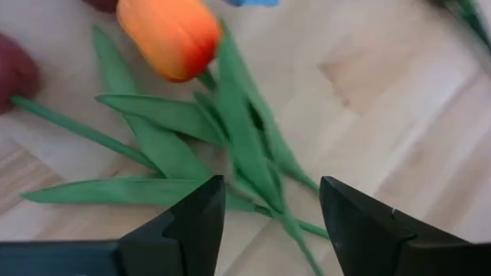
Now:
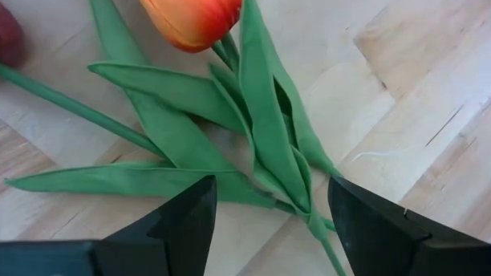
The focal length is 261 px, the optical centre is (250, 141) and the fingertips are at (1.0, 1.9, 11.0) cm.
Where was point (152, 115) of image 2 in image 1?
[146, 135]
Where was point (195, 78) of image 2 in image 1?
[182, 103]
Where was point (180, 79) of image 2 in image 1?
[170, 104]
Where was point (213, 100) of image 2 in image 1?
[198, 121]
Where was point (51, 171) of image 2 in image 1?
[62, 184]
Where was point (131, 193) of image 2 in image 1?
[130, 202]
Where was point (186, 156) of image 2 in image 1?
[176, 168]
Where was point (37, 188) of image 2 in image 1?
[49, 199]
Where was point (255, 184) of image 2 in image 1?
[237, 191]
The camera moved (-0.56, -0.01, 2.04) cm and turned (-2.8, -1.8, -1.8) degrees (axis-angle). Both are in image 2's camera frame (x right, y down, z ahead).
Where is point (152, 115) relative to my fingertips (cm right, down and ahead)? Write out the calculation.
Match in image 1: (146, 135)
Lens distortion: small
With the camera's turn undone = (146, 135) rotated by (2.8, 1.8, 1.8) degrees = (156, 119)
Disparity in x = 156 - 152 = 4 px, too small to triangulate
Estimated depth: about 10.4 cm
Right of the camera = (x - centre x) * depth / focal length = (152 - 250) * 10.4 / 261 = -3.9 cm
Down from the camera = (y - centre y) * depth / focal length = (115 - 141) * 10.4 / 261 = -1.0 cm
From the fingertips = (right, down, depth) - fingertips = (-3.9, -1.0, 10.4) - (1.0, 1.9, 11.0) = (-4.9, -2.9, -0.6) cm
Between the fingers? no
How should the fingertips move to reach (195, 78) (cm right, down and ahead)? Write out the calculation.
Match in image 1: (182, 103)
Lens distortion: small
With the camera's turn undone = (182, 103) rotated by (2.8, 1.8, 1.8) degrees = (192, 88)
Disparity in y = 88 - 78 = 10 px
Pixels from centre = 88 - 141 = -53 px
Depth = (focal length * move down - pixels from centre * move ahead) / disparity = (261 * (-0.01) - (-53) * 2.04) / 10 = (-2.61 - (-108.12)) / 10 = 105.51 / 10 = 10.6 cm
Right of the camera = (x - centre x) * depth / focal length = (195 - 250) * 10.6 / 261 = -2.2 cm
Down from the camera = (y - centre y) * depth / focal length = (78 - 141) * 10.6 / 261 = -2.6 cm
From the fingertips = (right, down, depth) - fingertips = (-2.2, -2.6, 10.6) - (1.0, 1.9, 11.0) = (-3.2, -4.5, -0.4) cm
Between the fingers? no
